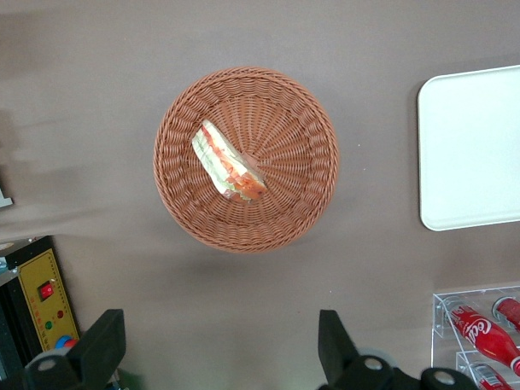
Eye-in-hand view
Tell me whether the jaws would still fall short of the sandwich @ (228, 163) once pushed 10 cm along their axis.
yep

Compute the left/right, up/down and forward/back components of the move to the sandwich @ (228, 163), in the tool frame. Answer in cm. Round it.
left 2, up 6, forward 36

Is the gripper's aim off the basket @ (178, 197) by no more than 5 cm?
nope

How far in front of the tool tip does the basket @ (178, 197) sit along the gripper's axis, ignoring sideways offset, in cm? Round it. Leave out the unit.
40

